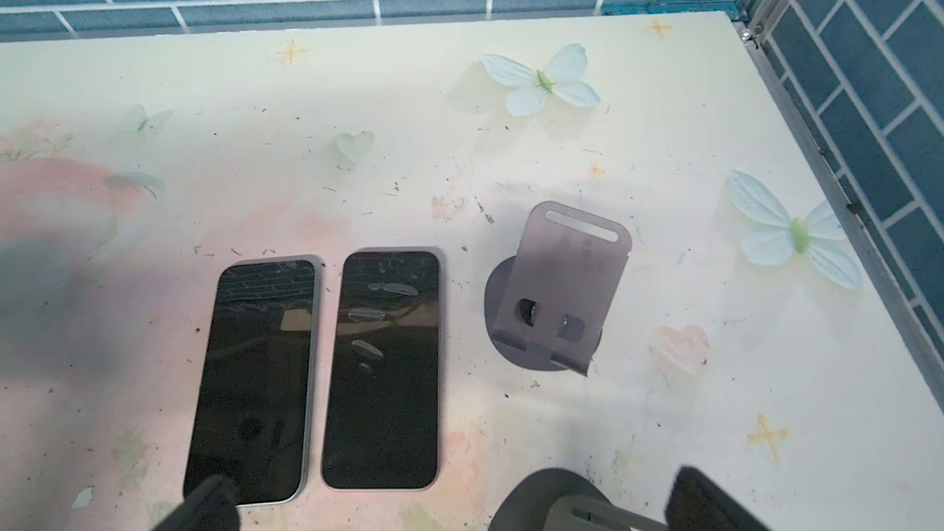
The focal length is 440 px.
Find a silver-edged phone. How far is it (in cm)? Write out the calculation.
Pixel: (255, 374)
Edges: (203, 373), (308, 386)
Size in the image = √((308 - 203)² + (386 - 373)²) = 106 px
True size ≈ 7.1 cm
Depth = focal length · true size / size in the image = 440 · 7.1 / 106 = 29.5 cm
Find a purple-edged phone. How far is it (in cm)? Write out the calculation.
Pixel: (384, 368)
Edges: (332, 368), (440, 371)
Size in the image = √((440 - 332)² + (371 - 368)²) = 108 px
True size ≈ 7.1 cm
Depth = focal length · true size / size in the image = 440 · 7.1 / 108 = 28.9 cm
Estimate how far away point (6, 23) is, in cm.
48.5
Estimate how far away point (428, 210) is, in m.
0.360
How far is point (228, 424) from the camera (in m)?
0.277
